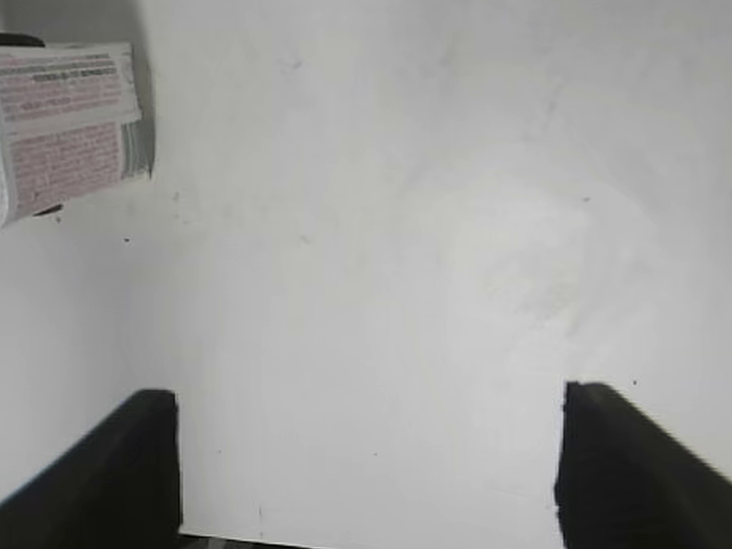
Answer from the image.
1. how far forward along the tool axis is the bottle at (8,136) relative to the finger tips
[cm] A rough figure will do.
The bottle at (8,136): 13 centimetres.
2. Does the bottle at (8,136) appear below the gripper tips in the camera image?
No.
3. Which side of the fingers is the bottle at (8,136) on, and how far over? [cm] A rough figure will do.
10 centimetres to the left to line up with the bottle at (8,136).
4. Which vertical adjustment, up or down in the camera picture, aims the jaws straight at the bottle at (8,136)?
That's a move up.
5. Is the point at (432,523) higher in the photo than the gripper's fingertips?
No.
